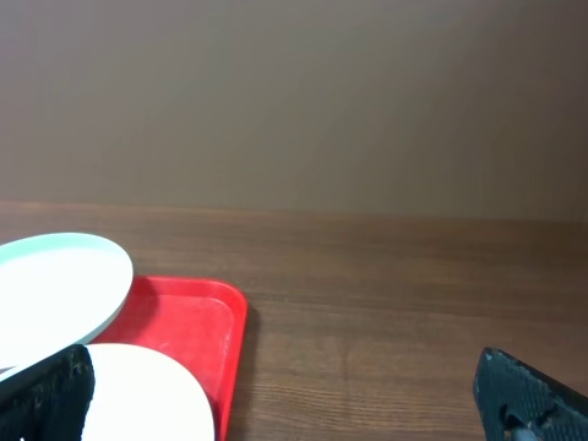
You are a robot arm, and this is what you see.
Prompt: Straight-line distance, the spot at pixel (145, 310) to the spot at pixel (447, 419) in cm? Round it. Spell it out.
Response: twenty-eight centimetres

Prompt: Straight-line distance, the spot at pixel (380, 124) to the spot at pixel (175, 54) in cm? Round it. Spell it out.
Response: twenty-nine centimetres

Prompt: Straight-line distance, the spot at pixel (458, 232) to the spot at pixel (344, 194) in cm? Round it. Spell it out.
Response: eighteen centimetres

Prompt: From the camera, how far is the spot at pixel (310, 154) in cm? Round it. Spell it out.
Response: fifty-eight centimetres

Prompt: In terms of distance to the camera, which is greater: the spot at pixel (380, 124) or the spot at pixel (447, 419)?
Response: the spot at pixel (380, 124)

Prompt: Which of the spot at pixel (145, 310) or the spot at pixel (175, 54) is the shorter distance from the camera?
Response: the spot at pixel (145, 310)

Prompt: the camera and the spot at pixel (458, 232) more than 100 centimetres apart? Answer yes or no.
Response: no

